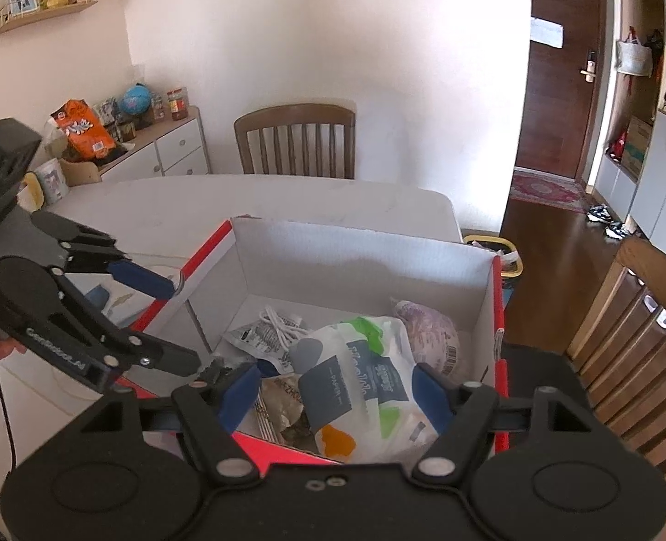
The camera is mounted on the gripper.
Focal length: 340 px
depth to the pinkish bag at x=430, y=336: 27.2cm
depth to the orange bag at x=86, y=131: 78.2cm
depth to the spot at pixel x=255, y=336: 32.8cm
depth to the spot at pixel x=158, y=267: 47.5cm
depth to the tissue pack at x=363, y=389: 20.6cm
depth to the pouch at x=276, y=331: 32.1cm
